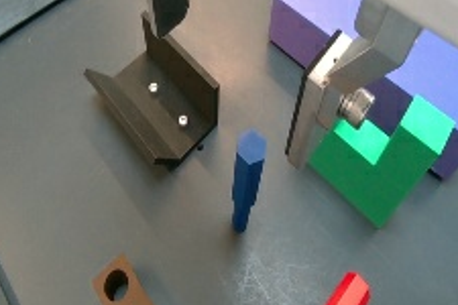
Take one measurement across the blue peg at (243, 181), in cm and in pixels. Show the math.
Actual size ≈ 1.8 cm
Opposite edges: (234, 180), (258, 183)
Size in the image = √((258 − 234)² + (183 − 180)²) = 24 px
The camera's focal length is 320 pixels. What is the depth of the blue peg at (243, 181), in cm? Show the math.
Depth = focal length × actual size ÷ size in the image = 320 × 1.8 ÷ 24 = 24.0 cm
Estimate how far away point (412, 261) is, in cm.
28.9
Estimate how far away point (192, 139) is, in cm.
33.9
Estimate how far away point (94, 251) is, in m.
0.293
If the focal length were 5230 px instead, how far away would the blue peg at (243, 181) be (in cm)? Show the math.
Depth = focal length × actual size ÷ size in the image = 5230 × 1.8 ÷ 24 = 392.2 cm
